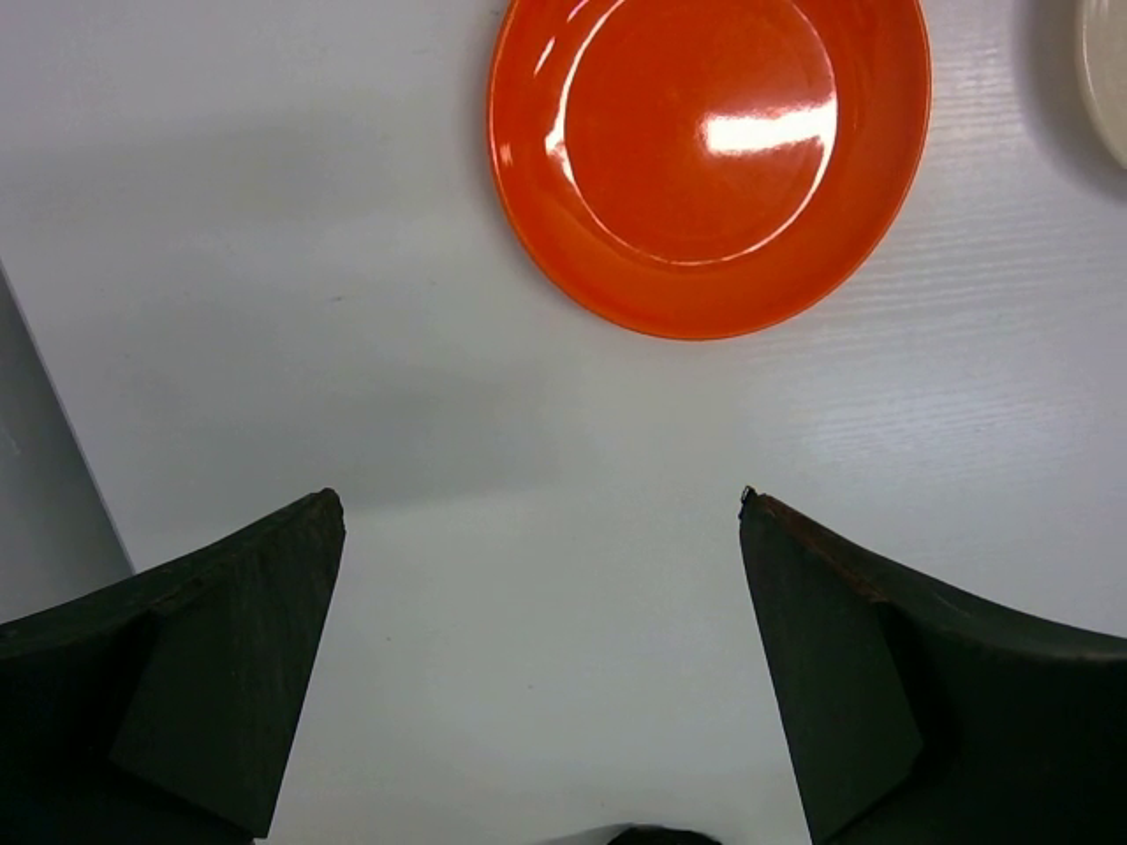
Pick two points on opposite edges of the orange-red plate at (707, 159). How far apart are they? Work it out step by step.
Real size ≈ 14.9 cm
Edges: (493, 169), (914, 169)
Size in the image = 914 - 493 = 421 px
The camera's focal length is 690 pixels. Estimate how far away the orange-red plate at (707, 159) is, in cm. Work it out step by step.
Depth = focal length · real size / size in the image = 690 · 14.9 / 421 = 24.4 cm
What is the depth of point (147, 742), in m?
0.081
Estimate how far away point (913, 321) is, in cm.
27.5
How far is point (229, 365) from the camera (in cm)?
28.1
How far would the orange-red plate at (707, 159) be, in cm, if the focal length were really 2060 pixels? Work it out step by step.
Depth = focal length · real size / size in the image = 2060 · 14.9 / 421 = 72.9 cm
